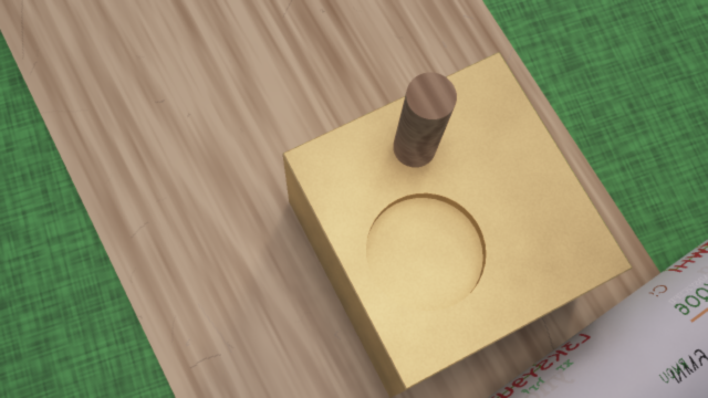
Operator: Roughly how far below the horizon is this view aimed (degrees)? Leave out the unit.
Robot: 73
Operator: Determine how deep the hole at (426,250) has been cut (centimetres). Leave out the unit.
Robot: 0.6
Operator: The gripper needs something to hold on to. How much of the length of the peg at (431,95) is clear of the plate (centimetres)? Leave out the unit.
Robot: 4.5
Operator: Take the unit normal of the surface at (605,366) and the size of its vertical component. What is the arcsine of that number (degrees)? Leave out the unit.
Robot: 58
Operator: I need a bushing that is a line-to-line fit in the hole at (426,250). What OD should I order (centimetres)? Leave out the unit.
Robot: 4.1
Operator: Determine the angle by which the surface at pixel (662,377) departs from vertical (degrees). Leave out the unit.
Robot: 89
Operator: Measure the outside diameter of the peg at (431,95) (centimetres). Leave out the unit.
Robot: 1.5
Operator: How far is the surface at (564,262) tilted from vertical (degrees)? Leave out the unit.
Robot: 90
